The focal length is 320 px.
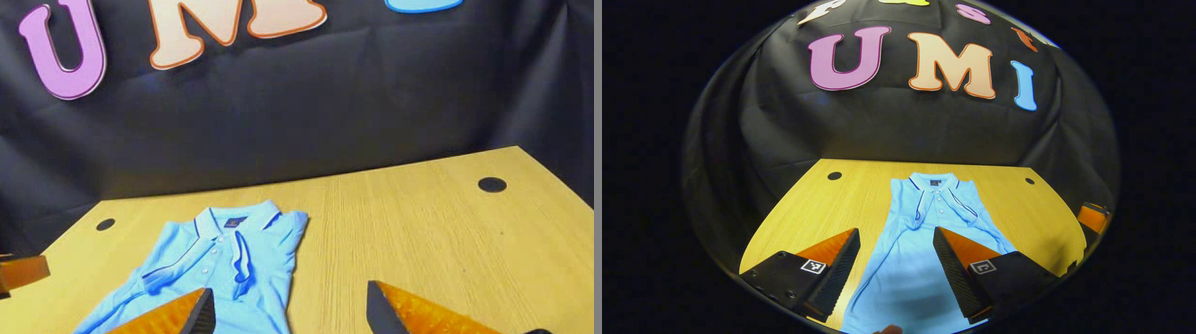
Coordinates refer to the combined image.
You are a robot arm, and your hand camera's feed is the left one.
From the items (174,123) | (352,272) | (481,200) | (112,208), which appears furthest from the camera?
(112,208)

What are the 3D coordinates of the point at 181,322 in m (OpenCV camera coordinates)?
(-0.046, 0.072, 0.104)

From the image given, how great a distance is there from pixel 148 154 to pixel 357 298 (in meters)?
0.58

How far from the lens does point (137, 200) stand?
29.03 inches

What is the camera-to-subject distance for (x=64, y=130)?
59.7cm

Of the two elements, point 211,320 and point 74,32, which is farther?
point 74,32

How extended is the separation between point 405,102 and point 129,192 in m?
0.71

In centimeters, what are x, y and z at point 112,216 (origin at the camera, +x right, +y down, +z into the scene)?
(-46.8, 14.7, 68.0)

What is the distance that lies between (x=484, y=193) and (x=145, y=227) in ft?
2.24

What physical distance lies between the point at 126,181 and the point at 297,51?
553mm

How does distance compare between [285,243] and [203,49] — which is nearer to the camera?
[285,243]

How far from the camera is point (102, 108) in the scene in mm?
598

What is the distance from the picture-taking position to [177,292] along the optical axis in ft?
1.34

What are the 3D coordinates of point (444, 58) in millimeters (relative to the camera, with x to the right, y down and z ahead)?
(291, -238, 522)

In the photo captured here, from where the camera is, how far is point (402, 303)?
118 millimetres

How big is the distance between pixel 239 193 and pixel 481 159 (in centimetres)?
54.1

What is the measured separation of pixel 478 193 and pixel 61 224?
3.485 ft

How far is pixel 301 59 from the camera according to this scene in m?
0.55

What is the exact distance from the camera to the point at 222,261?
458mm

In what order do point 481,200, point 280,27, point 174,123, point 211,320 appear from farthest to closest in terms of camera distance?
point 174,123, point 280,27, point 481,200, point 211,320

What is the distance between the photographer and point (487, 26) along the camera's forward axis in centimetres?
47.6

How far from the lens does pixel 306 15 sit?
50.4 cm

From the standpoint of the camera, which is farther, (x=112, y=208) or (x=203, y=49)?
(x=112, y=208)
